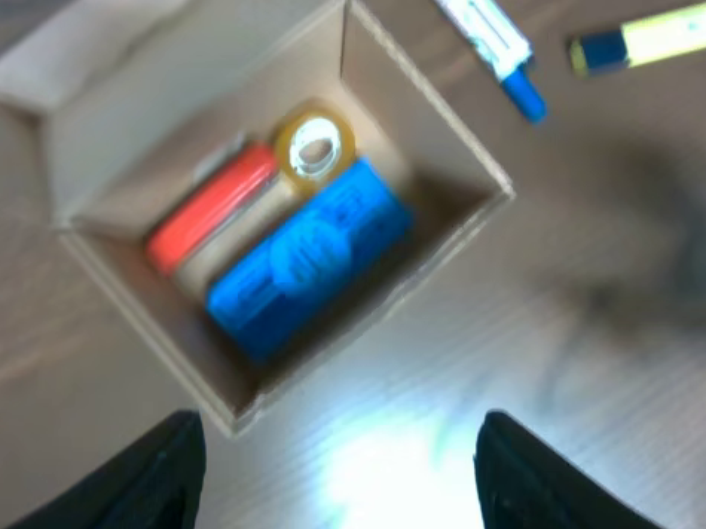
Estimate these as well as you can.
(1) Which would the camera see as farther away: pixel (451, 57) or pixel (568, 494)?
Solution: Pixel (451, 57).
(2) Straight-line distance, pixel (568, 494) to pixel (350, 179)? (in millimetres)
Solution: ~279 millimeters.
(3) Kindly provide the distance between pixel (596, 124) and pixel (451, 57). (in millimetres)
Solution: ~119 millimeters.
(4) What's the depth to pixel (3, 375)? (in millimetres)
Solution: ~323 millimeters.
